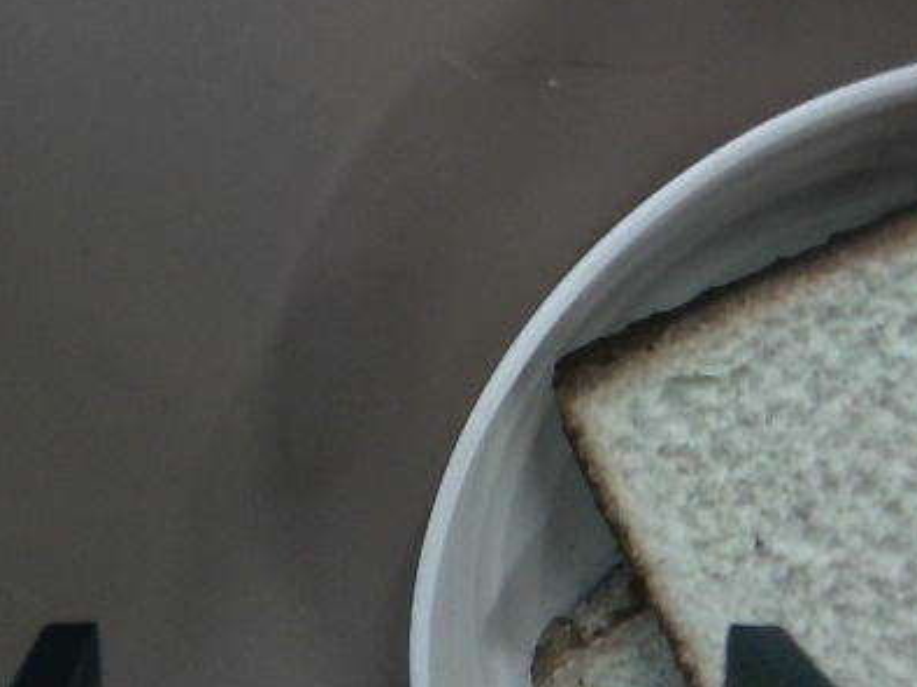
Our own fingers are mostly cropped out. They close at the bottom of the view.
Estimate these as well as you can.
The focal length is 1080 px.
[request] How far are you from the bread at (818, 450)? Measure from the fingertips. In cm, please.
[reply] approximately 7.6 cm
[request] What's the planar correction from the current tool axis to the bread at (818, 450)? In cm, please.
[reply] right by 6.9 cm, up by 2.6 cm
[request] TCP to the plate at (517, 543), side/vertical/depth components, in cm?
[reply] right by 2.4 cm, up by 0.2 cm, forward by 4.1 cm
